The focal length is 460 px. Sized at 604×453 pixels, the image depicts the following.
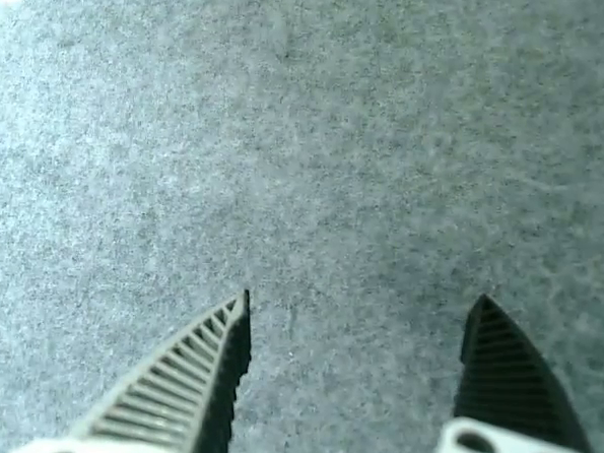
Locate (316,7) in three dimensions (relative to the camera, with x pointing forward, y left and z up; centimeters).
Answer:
(22.0, -0.7, 10.4)

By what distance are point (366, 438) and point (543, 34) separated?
0.184 m

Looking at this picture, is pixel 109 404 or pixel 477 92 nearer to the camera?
pixel 109 404

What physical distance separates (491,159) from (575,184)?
1.29 inches

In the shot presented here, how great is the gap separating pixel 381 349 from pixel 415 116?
4.00 inches

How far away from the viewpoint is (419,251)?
19.2 centimetres

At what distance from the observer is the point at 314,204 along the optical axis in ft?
0.671

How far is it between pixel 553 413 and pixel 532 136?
0.141 meters

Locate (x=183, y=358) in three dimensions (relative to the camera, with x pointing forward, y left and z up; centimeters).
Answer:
(9.7, 2.5, -2.8)

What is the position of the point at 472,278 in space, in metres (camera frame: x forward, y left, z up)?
(0.186, -0.069, -0.021)

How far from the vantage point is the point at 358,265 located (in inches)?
7.73

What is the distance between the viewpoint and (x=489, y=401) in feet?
0.283

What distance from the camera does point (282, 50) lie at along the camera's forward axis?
0.220m

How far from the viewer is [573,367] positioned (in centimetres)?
17.5

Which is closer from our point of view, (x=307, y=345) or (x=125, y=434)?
(x=125, y=434)

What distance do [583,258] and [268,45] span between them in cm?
16.6

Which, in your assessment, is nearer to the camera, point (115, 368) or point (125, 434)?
point (125, 434)

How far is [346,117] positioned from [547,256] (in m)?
0.102

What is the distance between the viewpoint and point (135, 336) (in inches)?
8.29

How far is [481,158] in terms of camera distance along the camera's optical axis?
194 millimetres

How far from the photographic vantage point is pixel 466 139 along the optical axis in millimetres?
196
